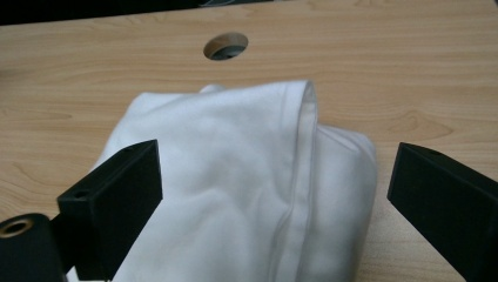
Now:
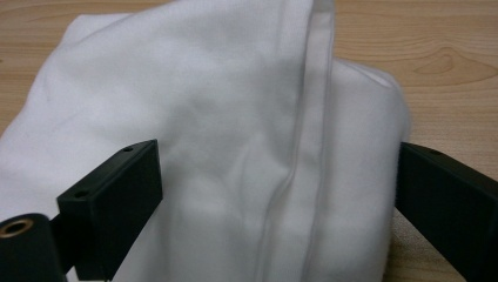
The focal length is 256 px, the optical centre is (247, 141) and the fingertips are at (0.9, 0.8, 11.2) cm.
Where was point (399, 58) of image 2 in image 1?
[377, 118]
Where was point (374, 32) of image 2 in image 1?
[358, 97]
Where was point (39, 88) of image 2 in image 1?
[113, 144]
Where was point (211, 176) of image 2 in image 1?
[236, 208]
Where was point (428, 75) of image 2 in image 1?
[398, 133]
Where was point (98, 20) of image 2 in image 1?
[158, 98]
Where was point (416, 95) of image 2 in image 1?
[389, 148]
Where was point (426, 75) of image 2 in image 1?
[397, 133]
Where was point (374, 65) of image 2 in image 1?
[356, 125]
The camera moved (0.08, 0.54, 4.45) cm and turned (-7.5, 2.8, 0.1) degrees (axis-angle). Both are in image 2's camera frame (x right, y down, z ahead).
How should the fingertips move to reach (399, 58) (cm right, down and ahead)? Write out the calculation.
In image 1: (377, 118)
Lens distortion: small
Corrected for the turn = (377, 118) rotated by (7.5, -2.8, -0.1) degrees = (364, 84)
Shift in x = 364 − 399 = -35 px
Pixels from centre = 364 − 247 = 117 px
Depth = (focal length × move right − pixels from centre × move ahead) / shift = (256 × 0.08 − 117 × 4.45) / (-35) = (20.48 − 520.65) / (-35) = -500.17 / (-35) = 14.3 cm
Right of the camera = (x − centre x) × depth / focal length = (399 − 247) × 14.3 / 256 = 8.5 cm
Down from the camera = (y − centre y) × depth / focal length = (58 − 141) × 14.3 / 256 = -4.6 cm
Offset = (right, down, depth) − fingertips = (8.5, -4.6, 14.3) − (0.9, 0.8, 11.2) = (7.6, -5.4, 3.1) cm
Between the fingers? no
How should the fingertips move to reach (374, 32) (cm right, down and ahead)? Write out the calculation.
In image 1: (358, 97)
Lens distortion: small
Corrected for the turn = (358, 97) rotated by (7.5, -2.8, -0.1) degrees = (347, 63)
Shift in y = 63 − 32 = 31 px
Pixels from centre = 63 − 141 = -78 px
Depth = (focal length × move down − pixels from centre × move ahead) / shift = (256 × 0.54 − (-78) × 4.45) / 31 = (138.24 − (-347.1)) / 31 = 485.34 / 31 = 15.7 cm
Right of the camera = (x − centre x) × depth / focal length = (374 − 247) × 15.7 / 256 = 7.8 cm
Down from the camera = (y − centre y) × depth / focal length = (32 − 141) × 15.7 / 256 = -6.7 cm
Offset = (right, down, depth) − fingertips = (7.8, -6.7, 15.7) − (0.9, 0.8, 11.2) = (6.9, -7.5, 4.5) cm
Between the fingers? no
